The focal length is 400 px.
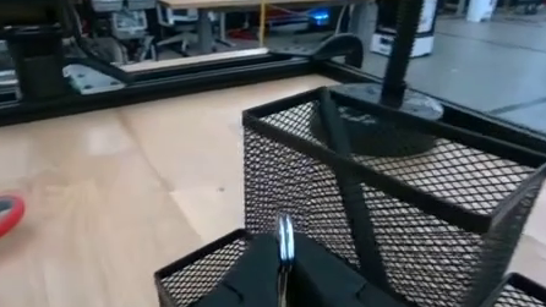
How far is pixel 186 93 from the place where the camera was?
19.45 inches

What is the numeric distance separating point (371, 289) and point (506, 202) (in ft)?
0.20

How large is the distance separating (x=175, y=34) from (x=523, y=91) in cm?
303.9

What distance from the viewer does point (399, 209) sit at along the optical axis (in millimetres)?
125

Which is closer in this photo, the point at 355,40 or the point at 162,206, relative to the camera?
the point at 162,206

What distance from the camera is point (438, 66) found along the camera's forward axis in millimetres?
3639

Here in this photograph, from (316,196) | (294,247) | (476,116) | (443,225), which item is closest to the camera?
(294,247)

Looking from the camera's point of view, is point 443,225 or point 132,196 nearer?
point 443,225

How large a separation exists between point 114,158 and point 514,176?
0.30 meters

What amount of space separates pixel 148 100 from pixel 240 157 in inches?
7.21

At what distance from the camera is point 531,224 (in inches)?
10.90

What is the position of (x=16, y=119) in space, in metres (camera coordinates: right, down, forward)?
(-0.273, -0.037, 0.399)

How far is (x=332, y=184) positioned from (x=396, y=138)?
4.6 cm

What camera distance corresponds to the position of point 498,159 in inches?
5.68

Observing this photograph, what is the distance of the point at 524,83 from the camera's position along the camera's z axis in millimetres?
3251

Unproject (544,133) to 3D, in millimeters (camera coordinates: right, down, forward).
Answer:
(235, -16, 365)

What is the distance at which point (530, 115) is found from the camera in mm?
2672

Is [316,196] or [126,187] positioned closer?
[316,196]

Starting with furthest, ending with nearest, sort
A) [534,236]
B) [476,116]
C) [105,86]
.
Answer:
[105,86], [476,116], [534,236]

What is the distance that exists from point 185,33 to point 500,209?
13.555ft

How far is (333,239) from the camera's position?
0.500 ft

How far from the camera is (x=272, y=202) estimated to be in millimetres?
173

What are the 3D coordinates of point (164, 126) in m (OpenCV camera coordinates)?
(-0.113, -0.028, 0.405)
